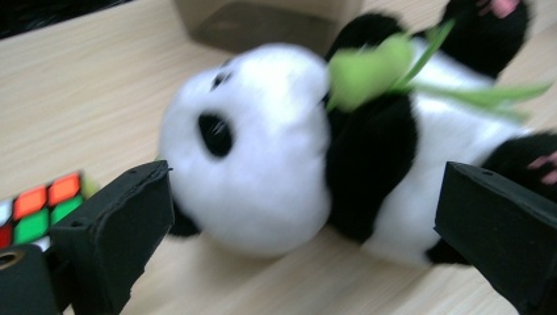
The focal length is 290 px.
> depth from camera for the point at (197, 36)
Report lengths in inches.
13.6 inches
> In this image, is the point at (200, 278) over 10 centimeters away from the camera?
Yes
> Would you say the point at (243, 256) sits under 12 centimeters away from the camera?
No
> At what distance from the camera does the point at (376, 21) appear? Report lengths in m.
0.168 meters
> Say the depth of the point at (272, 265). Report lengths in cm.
19.6 centimeters
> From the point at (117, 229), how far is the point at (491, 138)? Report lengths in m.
0.147 meters
